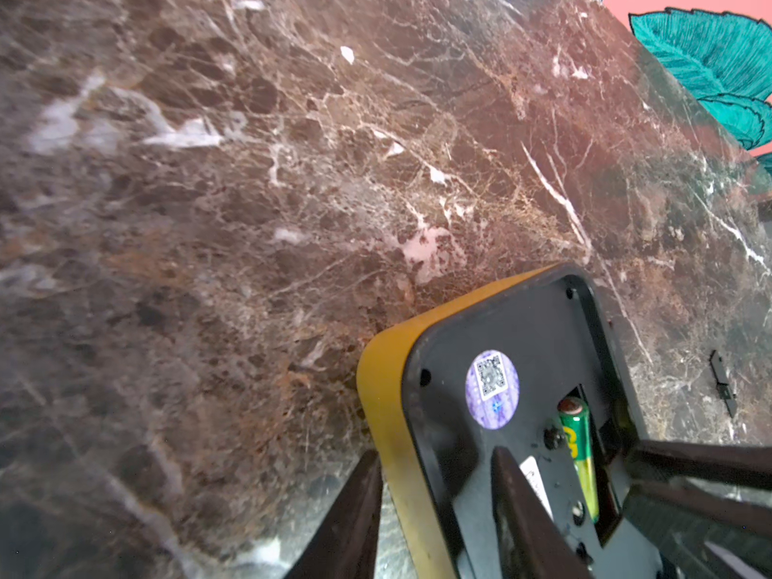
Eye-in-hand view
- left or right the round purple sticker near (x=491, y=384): right
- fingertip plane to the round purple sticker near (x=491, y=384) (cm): 2
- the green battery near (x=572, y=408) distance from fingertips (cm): 6
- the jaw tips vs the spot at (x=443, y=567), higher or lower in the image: higher
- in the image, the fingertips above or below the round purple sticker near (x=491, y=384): below
